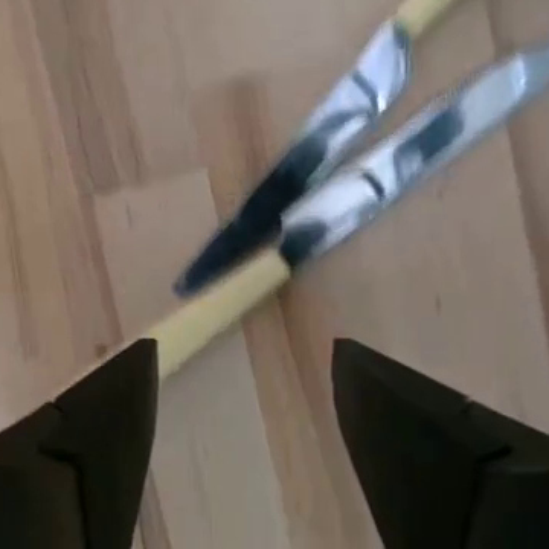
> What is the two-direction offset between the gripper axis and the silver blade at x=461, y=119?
7 centimeters to the right, then 5 centimeters up.
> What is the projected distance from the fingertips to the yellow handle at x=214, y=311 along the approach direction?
Approx. 6 centimeters.
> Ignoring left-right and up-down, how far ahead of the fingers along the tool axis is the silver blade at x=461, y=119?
Approx. 6 centimeters.
